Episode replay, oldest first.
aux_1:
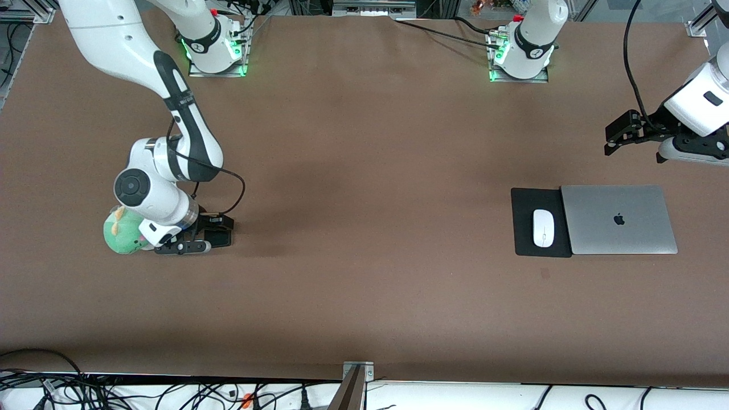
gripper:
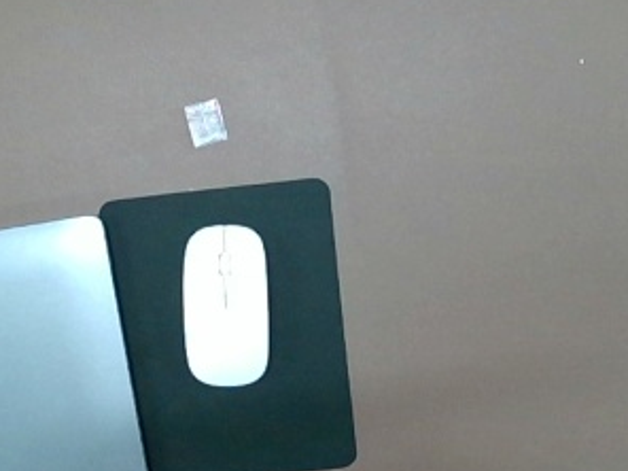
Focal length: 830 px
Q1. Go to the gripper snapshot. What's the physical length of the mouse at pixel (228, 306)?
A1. ~11.4 centimetres.

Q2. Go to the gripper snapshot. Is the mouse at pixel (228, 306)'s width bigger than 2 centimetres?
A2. Yes.

